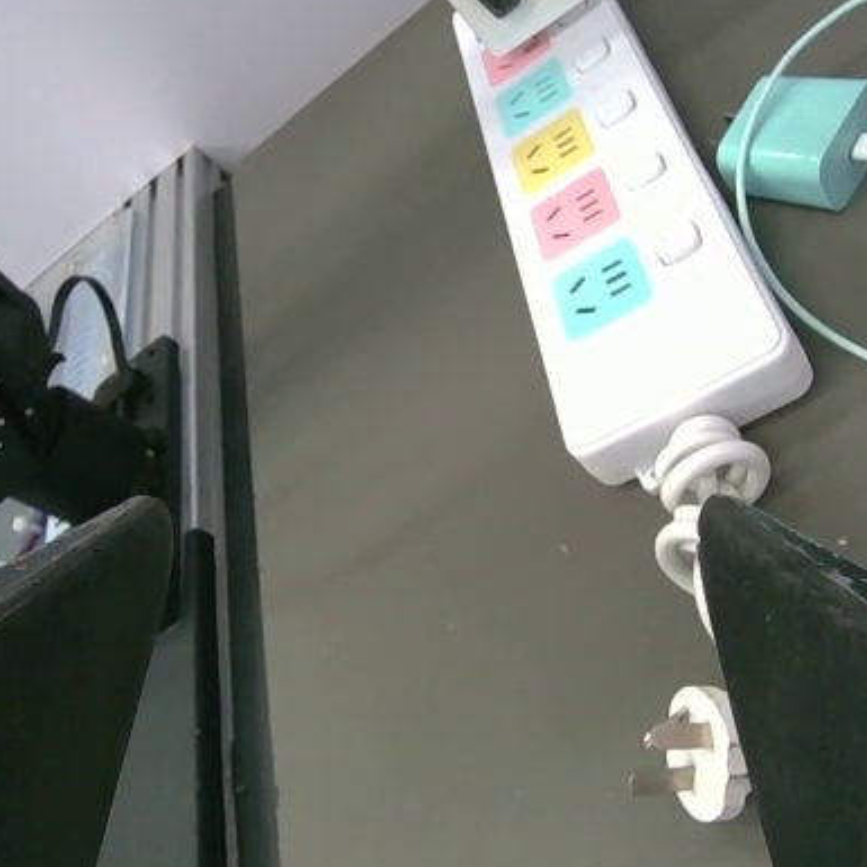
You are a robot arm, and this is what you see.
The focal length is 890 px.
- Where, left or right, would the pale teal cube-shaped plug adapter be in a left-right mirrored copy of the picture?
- left
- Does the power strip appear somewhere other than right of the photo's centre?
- no
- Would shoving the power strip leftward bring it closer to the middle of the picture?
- yes
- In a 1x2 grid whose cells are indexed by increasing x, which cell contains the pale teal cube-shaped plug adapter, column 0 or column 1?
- column 1
